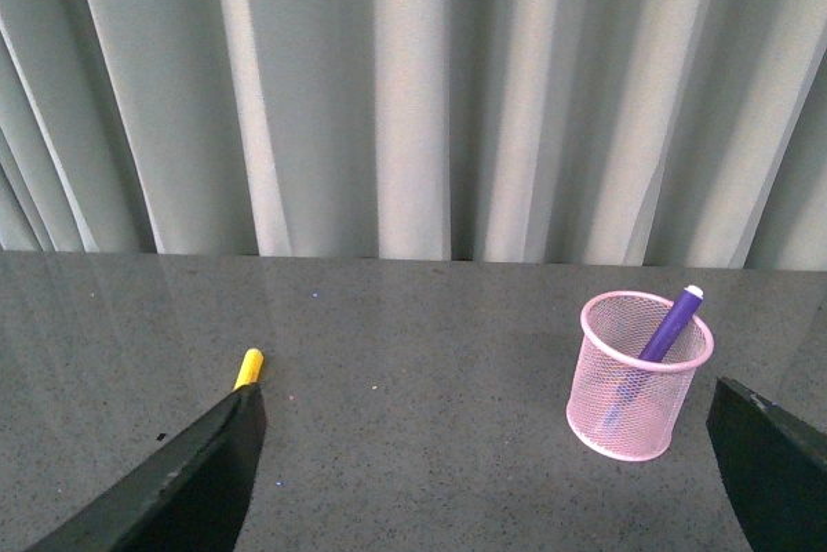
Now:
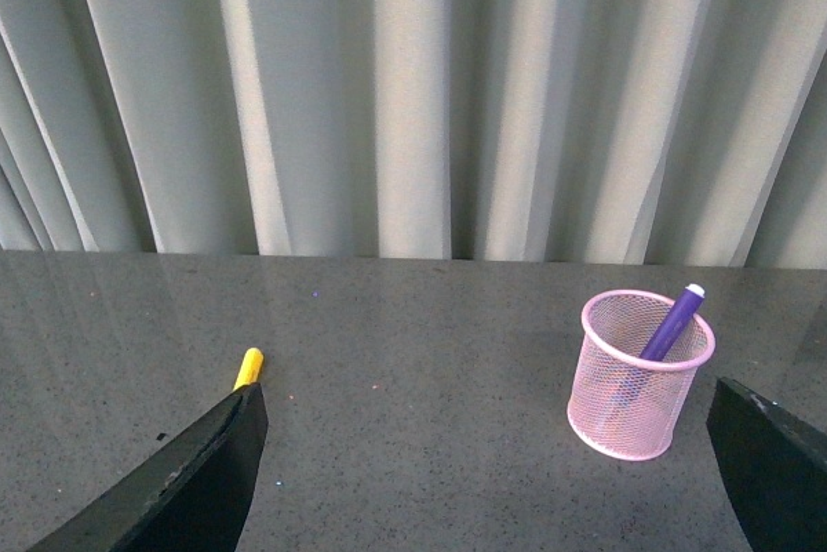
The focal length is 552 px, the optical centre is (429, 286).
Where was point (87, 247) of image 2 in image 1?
[87, 248]
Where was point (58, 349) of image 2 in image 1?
[58, 350]
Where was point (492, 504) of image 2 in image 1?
[491, 504]
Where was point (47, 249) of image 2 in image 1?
[48, 249]
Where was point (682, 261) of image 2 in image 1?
[682, 263]
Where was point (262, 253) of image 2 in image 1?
[262, 254]
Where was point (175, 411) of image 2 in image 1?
[175, 412]
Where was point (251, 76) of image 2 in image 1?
[251, 77]
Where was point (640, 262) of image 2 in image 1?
[639, 264]
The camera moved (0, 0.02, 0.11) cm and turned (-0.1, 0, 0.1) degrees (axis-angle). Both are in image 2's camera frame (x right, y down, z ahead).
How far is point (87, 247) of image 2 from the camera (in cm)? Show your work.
Match in image 1: (87, 248)
Lens distortion: small
Without the rotation = (87, 248) rotated by (0.1, 0, -0.1) degrees = (87, 248)
Disparity in y = 248 - 247 = 1 px, too small to triangulate
Depth by eye ~ 65.7 cm
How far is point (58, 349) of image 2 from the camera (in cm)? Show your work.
Match in image 1: (58, 350)
Lens distortion: small
Without the rotation = (58, 350) rotated by (0.1, 0, -0.1) degrees = (58, 350)
Disparity in y = 350 - 349 = 1 px, too small to triangulate
Depth by eye ~ 50.6 cm
